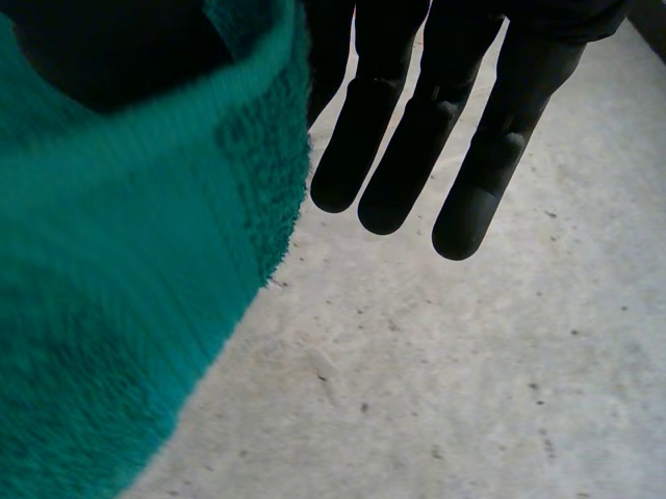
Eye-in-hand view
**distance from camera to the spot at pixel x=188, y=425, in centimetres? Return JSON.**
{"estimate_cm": 43}

